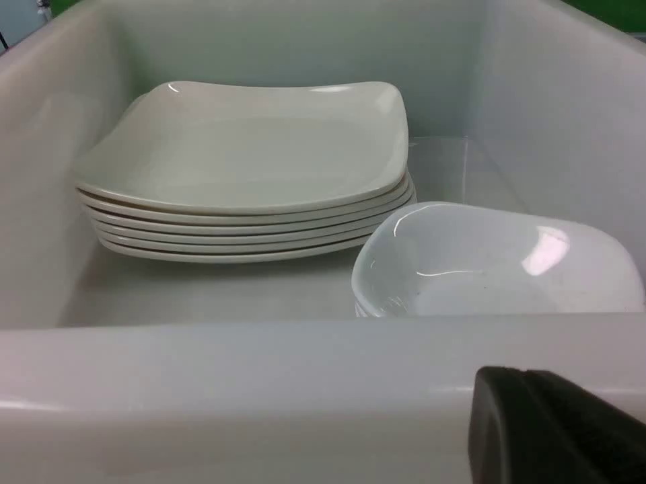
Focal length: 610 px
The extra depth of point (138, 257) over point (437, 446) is 26 cm.
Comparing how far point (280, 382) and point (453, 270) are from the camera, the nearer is point (280, 382).
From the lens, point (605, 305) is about 28 cm away.
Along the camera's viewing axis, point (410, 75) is 59 cm out.
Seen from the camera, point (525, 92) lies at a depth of 50 cm.
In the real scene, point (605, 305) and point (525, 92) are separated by 27 cm, point to point.
